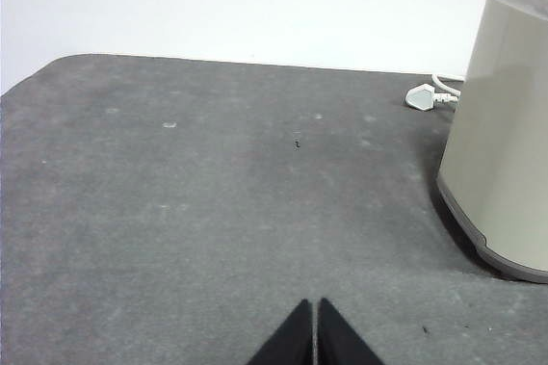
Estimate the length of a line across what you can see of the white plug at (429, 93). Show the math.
Real size ≈ 3.0 cm
Edge pixels: (427, 84), (433, 106)
Size in pixels = √((433 - 427)² + (106 - 84)²) = 23 px
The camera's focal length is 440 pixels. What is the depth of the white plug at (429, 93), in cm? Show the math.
Depth = focal length × real size / size in pixels = 440 × 3.0 / 23 = 57.4 cm
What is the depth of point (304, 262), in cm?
31.7
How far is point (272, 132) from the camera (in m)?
0.496
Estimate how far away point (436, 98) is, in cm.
58.5
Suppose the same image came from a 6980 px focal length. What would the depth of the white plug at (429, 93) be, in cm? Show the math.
Depth = focal length × real size / size in pixels = 6980 × 3.0 / 23 = 910.4 cm
